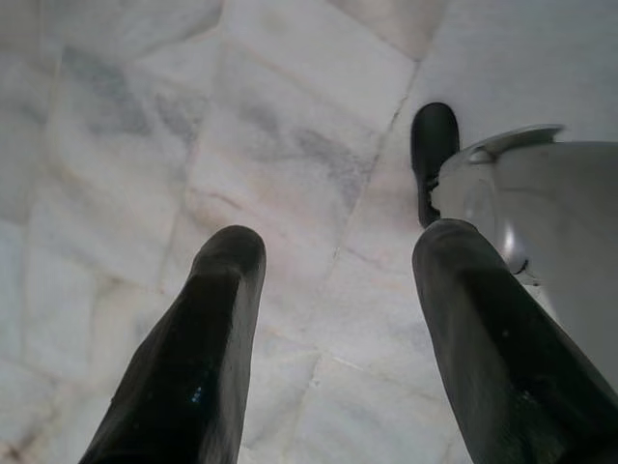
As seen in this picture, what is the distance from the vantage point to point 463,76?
1.740 ft

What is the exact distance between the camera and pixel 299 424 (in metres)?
0.71

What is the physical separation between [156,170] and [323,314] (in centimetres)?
35.8

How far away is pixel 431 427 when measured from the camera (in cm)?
69.2

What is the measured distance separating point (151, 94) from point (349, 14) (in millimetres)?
313

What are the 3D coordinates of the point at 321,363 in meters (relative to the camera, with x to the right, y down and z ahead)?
(0.015, 0.228, 0.671)

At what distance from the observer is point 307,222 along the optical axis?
612mm

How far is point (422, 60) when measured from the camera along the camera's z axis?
1.740 feet

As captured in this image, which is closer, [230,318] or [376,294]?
[230,318]

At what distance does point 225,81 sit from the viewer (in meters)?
0.57

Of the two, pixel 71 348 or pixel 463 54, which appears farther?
pixel 71 348

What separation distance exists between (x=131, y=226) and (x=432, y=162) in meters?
0.49

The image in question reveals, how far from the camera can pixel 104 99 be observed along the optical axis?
1.944ft

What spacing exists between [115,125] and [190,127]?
12.4cm

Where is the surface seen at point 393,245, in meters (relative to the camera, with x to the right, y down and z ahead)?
(0.126, 0.019, 0.603)

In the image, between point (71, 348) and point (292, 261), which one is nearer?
point (292, 261)

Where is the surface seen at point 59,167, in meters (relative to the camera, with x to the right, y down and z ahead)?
(-0.417, -0.107, 0.629)

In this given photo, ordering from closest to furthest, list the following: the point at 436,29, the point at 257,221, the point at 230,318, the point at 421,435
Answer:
1. the point at 230,318
2. the point at 436,29
3. the point at 257,221
4. the point at 421,435

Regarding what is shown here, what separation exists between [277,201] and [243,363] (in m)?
0.54

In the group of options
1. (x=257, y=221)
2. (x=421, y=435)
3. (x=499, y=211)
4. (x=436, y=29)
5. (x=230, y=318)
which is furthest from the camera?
(x=421, y=435)

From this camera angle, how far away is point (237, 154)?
0.59 m

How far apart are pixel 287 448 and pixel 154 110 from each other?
647 millimetres

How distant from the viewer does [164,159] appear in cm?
60.9
